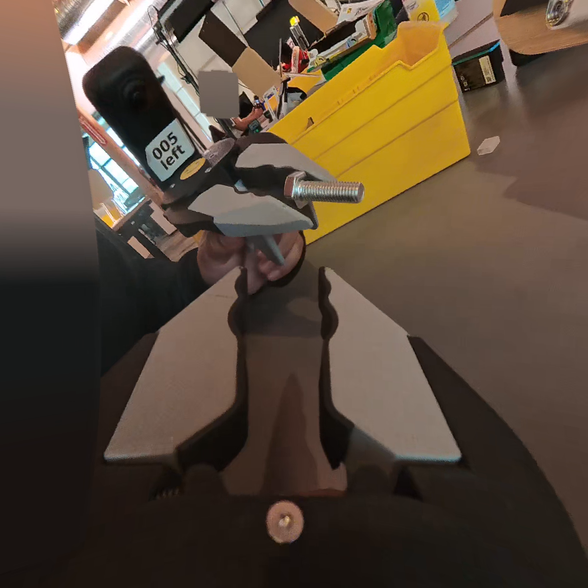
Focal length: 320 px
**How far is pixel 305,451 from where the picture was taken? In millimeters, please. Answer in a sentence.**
I'd say 179 mm.

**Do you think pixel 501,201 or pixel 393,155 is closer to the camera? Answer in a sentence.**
Pixel 501,201 is closer to the camera.

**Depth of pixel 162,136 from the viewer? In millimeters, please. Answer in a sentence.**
It's about 239 mm away.

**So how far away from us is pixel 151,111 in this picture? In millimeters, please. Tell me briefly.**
Roughly 225 mm.

